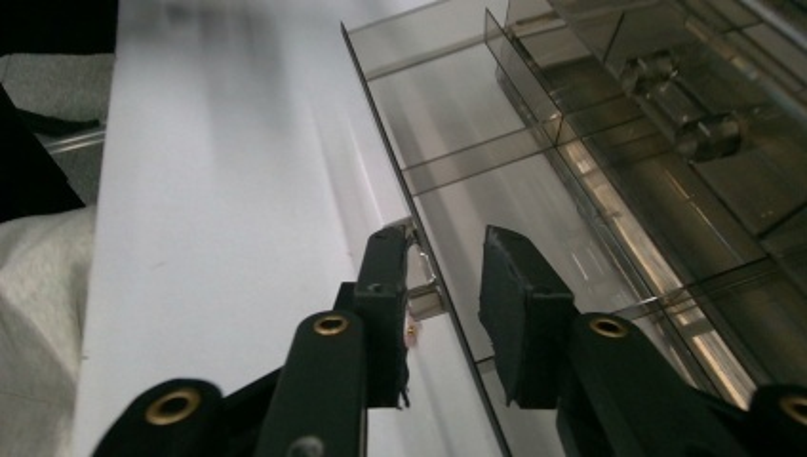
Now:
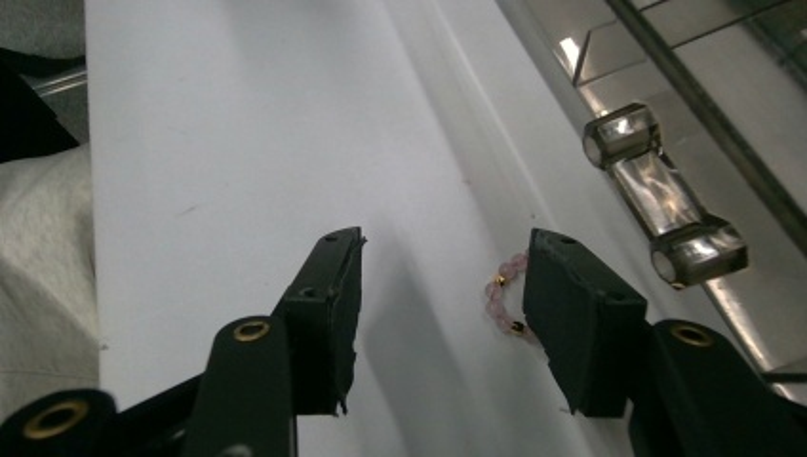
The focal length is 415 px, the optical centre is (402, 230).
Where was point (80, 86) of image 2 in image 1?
[88, 147]
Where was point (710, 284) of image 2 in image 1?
hidden
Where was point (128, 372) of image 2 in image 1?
[98, 375]
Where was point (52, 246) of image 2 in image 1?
[47, 289]
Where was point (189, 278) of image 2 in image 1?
[151, 312]
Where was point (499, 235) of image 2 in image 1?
hidden
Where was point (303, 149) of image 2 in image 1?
[245, 227]
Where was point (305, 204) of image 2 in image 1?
[240, 265]
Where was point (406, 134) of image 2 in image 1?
[315, 220]
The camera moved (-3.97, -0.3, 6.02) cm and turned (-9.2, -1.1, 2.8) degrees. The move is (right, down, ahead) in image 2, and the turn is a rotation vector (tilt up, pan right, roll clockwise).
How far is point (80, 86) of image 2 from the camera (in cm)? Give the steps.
Match in image 1: (88, 147)
Lens distortion: small
Corrected for the turn = (88, 147) rotated by (9.2, 1.1, -2.8) degrees = (82, 93)
Disparity in y = 93 - 86 = 7 px, too small to triangulate
Depth by eye: about 108.4 cm
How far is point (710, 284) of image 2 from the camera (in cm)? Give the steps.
Match in image 1: hidden, so can't triangulate
Depth by eye: about 10.8 cm
